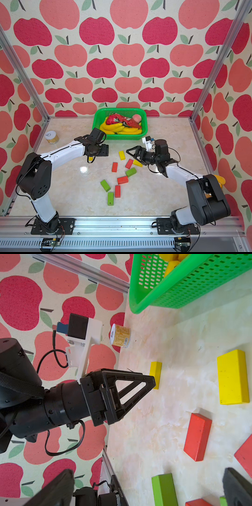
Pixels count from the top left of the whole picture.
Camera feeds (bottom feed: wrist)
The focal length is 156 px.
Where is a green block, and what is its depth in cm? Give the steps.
Pixel: (164, 496)
Edges: (154, 498), (176, 494)
Span in pixels = sqrt((176 - 154)^2 + (498 - 494)^2) = 22 px
Real span ≈ 4.0 cm
Distance from the camera = focal length * real span / span in pixels = 156 * 4.0 / 22 = 28.4 cm
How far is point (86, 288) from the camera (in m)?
0.714
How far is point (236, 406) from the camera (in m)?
0.196
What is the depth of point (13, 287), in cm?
60.3
